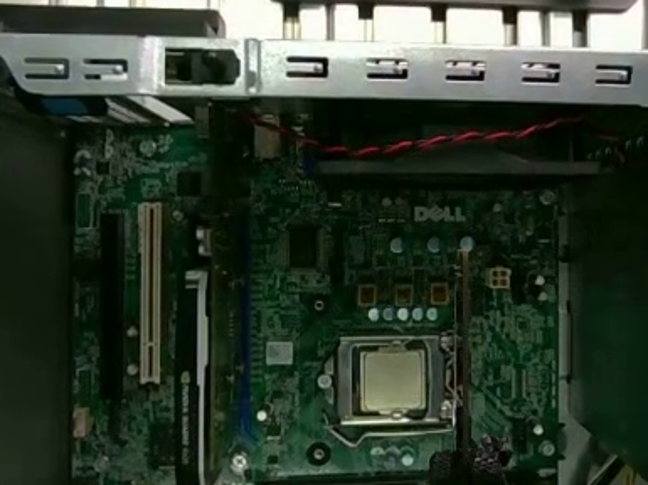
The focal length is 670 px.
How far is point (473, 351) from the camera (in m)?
0.347
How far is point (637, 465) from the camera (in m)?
0.275
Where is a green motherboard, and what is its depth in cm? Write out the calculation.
Pixel: (275, 322)
Edges: (74, 362), (556, 362)
Size in pixels = 556 - 74 = 482 px
Real size ≈ 24.2 cm
Distance = focal length * real size / size in pixels = 670 * 24.2 / 482 = 33.6 cm
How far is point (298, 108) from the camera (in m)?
0.202
